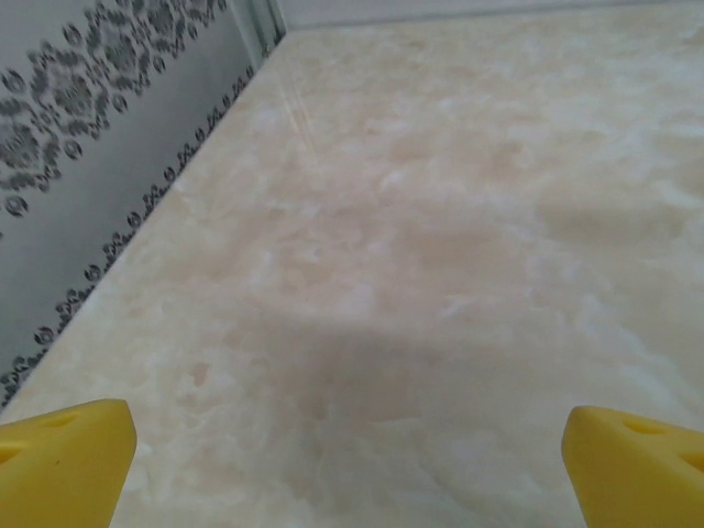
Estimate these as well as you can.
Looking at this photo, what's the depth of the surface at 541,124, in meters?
The range from the camera to the surface at 541,124 is 0.284 m.
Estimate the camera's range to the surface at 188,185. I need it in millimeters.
Measured from the camera, the surface at 188,185 is 332 mm away.
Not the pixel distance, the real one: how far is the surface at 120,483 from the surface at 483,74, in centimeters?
The surface at 483,74 lies at a distance from the surface at 120,483 of about 34.9 cm.
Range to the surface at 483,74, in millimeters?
The surface at 483,74 has a depth from the camera of 334 mm.
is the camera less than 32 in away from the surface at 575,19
Yes.
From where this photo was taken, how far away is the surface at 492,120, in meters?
Seen from the camera, the surface at 492,120 lies at a depth of 0.299 m.
